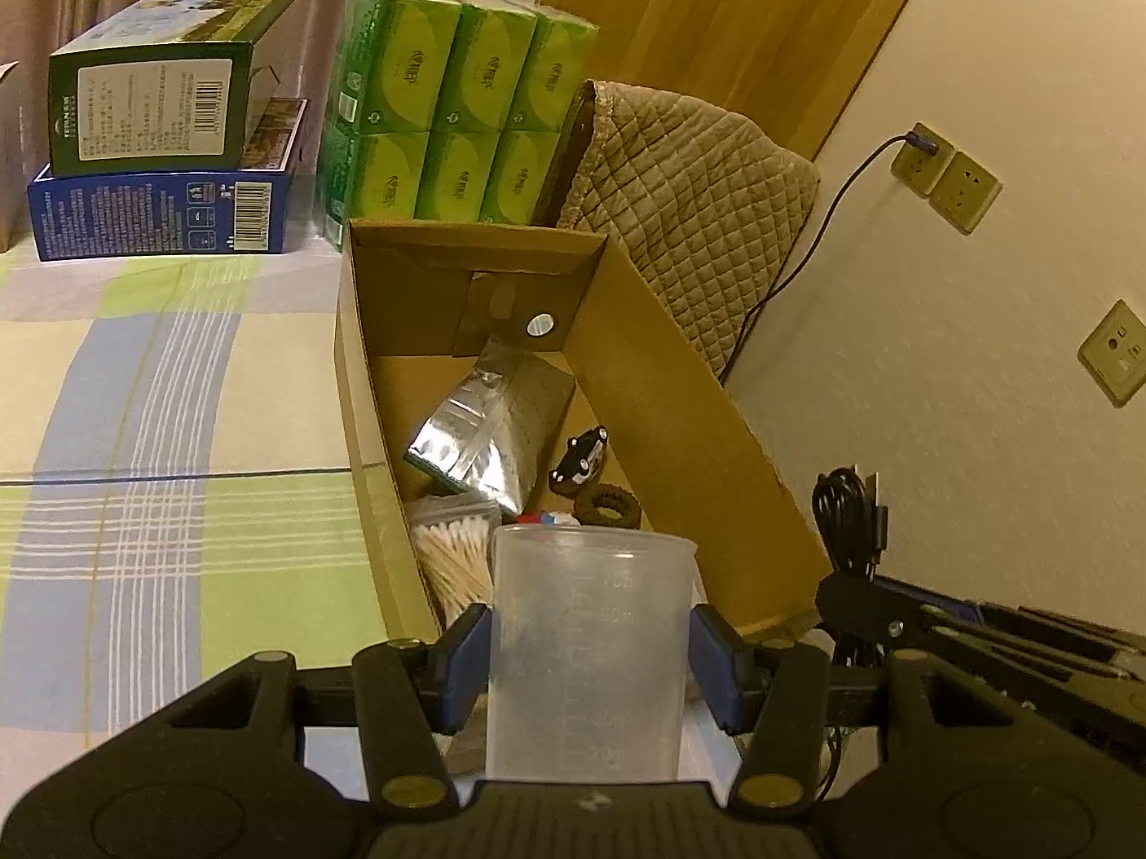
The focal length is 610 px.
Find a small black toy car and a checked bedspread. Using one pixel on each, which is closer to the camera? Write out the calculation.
Small black toy car: at (582, 460), depth ≈ 44.8 cm
Checked bedspread: at (162, 443), depth ≈ 35.2 cm
Comparison: 35.2 < 44.8
Closer: checked bedspread
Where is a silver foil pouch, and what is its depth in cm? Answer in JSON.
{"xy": [480, 435], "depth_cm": 38.9}
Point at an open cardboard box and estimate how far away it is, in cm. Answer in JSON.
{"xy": [676, 378], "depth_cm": 41.6}
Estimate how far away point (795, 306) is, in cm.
92.0
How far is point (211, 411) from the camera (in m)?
0.385
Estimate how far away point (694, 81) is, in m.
0.684
